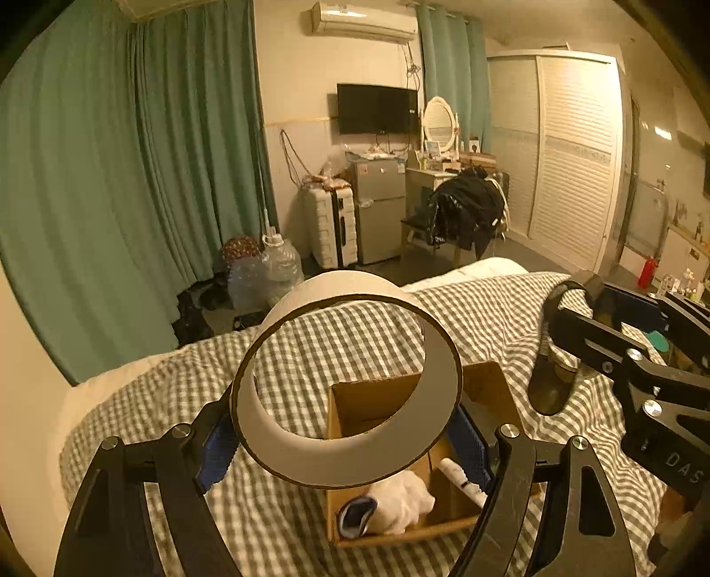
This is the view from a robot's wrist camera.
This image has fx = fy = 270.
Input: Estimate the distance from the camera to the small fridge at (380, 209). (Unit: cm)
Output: Roughly 191.3 centimetres
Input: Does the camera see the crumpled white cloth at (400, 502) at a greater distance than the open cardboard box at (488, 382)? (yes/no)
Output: No
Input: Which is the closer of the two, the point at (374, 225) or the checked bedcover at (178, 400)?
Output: The checked bedcover at (178, 400)
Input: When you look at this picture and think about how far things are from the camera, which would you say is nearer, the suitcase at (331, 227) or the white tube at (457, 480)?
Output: The white tube
